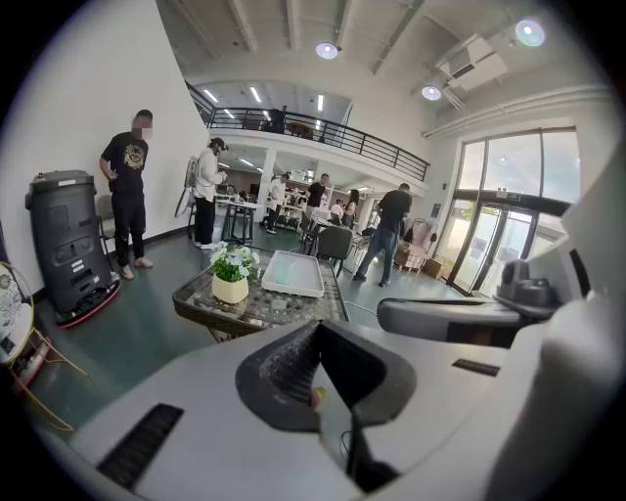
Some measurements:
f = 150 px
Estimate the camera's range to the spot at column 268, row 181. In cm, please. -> about 406.5 centimetres
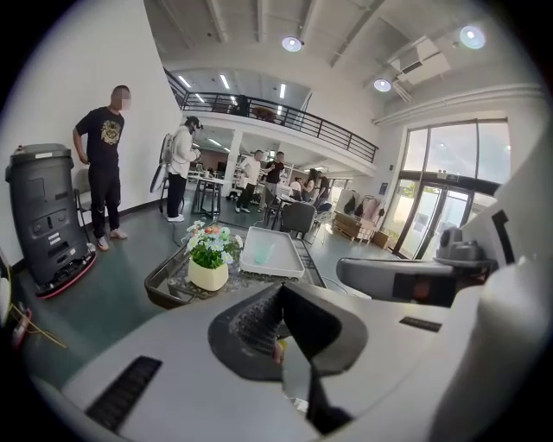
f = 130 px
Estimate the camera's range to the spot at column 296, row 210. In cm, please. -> about 167.4 centimetres
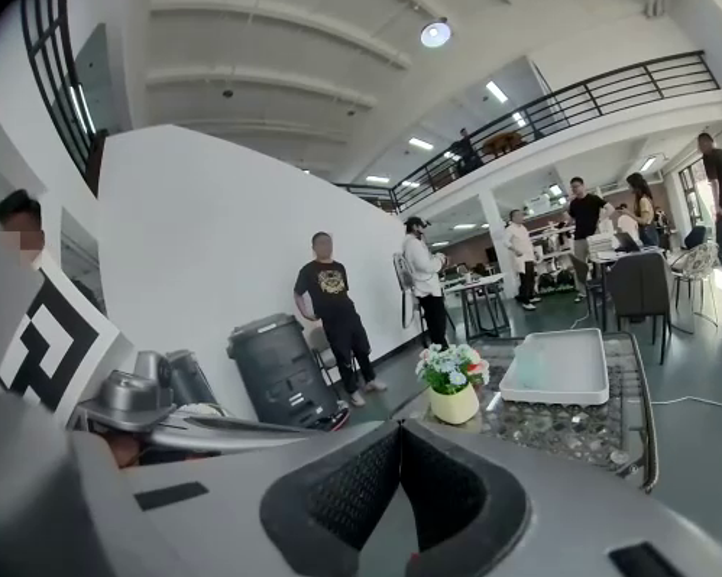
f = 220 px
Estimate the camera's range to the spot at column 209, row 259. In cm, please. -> about 187.8 centimetres
